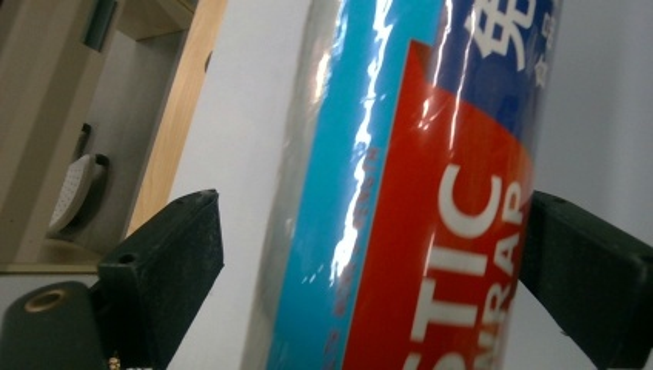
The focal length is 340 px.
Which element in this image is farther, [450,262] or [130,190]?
[130,190]

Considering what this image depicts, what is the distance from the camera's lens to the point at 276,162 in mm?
316

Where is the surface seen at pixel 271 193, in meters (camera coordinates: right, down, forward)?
(-0.051, 0.008, 0.310)

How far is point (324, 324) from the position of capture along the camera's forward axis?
0.070m

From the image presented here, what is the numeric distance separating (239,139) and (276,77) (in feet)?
0.242

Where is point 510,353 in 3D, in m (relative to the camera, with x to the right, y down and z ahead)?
(0.108, 0.099, 0.194)

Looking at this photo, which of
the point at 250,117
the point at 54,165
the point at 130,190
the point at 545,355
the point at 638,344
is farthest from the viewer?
the point at 130,190

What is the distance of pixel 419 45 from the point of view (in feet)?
0.224

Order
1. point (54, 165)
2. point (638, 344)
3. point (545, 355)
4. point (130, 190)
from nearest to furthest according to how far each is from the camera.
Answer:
point (638, 344) → point (545, 355) → point (54, 165) → point (130, 190)

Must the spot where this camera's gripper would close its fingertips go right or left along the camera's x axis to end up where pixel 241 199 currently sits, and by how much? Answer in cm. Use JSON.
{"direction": "left", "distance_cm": 9.4}

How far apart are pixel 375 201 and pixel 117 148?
169.9 centimetres

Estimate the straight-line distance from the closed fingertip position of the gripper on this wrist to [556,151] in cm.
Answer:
16.4

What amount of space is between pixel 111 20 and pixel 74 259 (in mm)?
849

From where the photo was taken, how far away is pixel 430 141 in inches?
2.70

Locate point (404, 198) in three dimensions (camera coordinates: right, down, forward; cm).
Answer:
(1.6, 0.3, 6.9)

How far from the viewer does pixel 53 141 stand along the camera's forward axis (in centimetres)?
105.6

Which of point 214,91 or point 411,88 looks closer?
point 411,88

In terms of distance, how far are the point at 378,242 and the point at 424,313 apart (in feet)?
0.058

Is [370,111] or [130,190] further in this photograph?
[130,190]

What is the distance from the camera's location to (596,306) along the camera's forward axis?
6.7 centimetres

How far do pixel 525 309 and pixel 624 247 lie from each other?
158 millimetres

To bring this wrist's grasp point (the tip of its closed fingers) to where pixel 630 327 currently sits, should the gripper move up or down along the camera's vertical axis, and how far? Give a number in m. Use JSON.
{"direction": "down", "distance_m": 0.019}

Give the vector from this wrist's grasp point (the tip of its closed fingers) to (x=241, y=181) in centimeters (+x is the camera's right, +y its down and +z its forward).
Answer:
(-9.5, -1.2, 22.0)

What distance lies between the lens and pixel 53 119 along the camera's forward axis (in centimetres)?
104.7

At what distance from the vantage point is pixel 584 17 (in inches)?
8.46

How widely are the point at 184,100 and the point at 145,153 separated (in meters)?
1.077

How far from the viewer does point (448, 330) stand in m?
0.071
